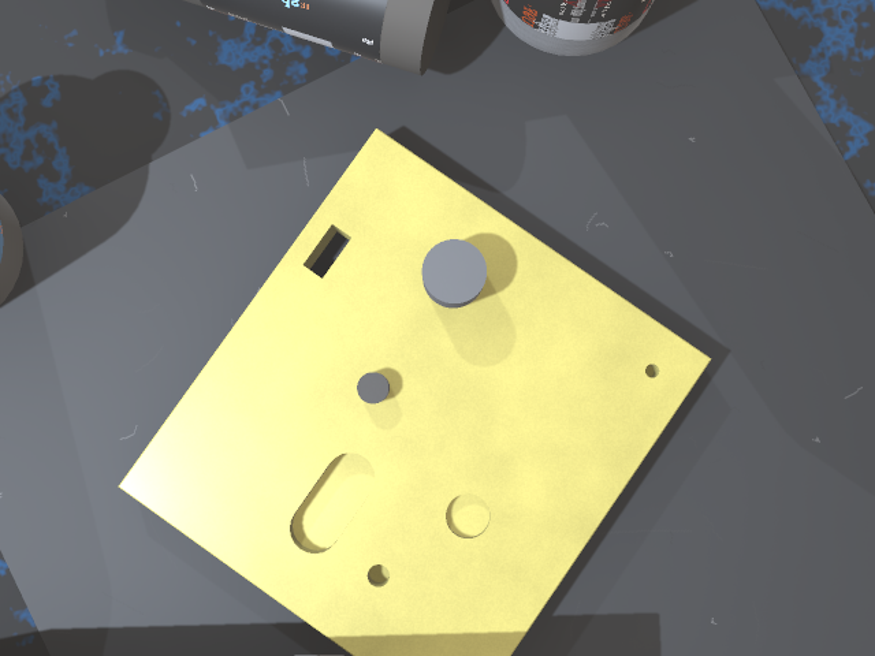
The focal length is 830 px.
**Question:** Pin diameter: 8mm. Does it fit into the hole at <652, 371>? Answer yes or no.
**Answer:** No

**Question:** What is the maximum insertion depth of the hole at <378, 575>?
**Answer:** 7mm

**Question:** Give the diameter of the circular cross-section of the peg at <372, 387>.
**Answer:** 11mm

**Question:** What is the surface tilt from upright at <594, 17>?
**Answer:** 0°

